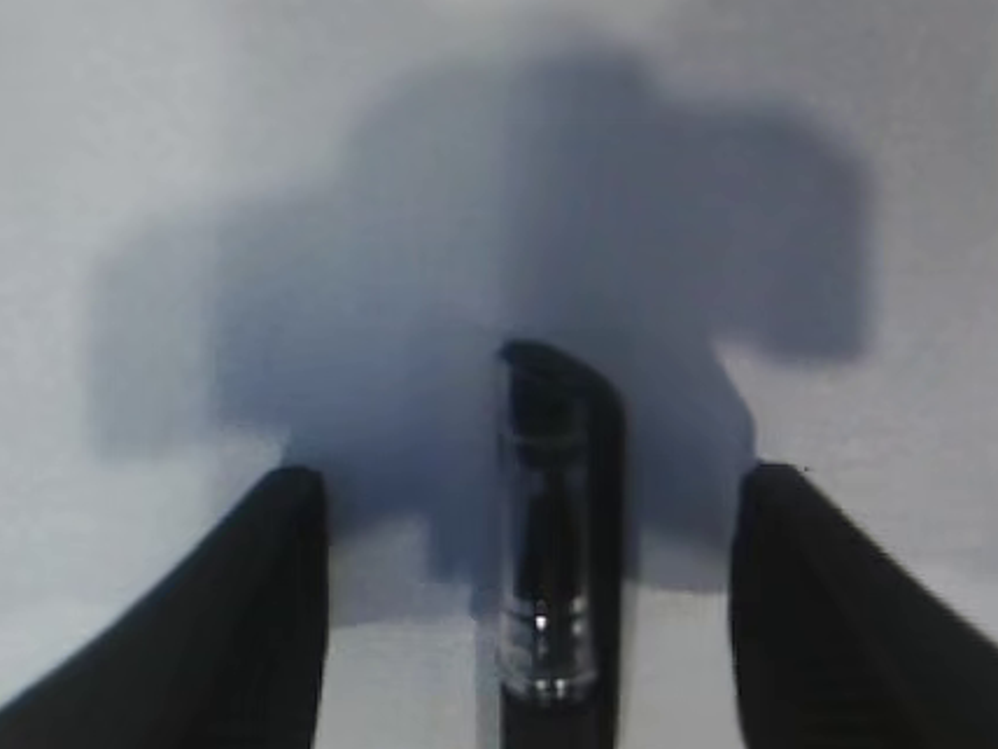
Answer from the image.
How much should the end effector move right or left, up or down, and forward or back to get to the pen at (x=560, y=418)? 0.1 inches right / 0.6 inches up / 0.1 inches back
